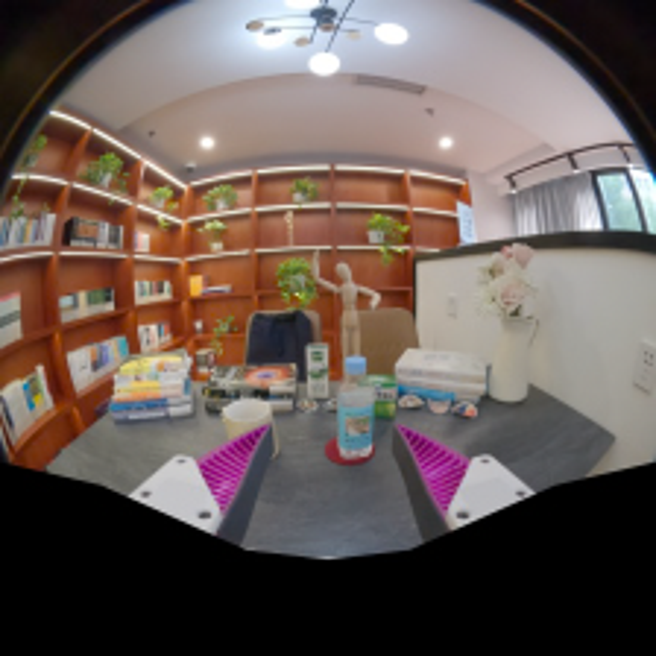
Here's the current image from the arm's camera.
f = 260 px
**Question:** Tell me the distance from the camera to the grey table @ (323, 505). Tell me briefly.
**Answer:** Approximately 11.2 in.

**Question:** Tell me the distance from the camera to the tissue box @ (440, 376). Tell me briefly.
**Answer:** Approximately 22.1 in.

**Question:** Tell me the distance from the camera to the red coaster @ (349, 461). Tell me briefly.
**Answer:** Approximately 14.8 in.

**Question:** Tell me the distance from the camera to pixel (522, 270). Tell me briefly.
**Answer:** Approximately 18.4 in.

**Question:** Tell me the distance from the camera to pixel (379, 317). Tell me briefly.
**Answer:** Approximately 48.6 in.

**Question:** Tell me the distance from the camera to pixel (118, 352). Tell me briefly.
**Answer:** Approximately 57.6 in.

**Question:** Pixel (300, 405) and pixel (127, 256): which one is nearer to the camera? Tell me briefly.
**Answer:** Pixel (300, 405), it seems.

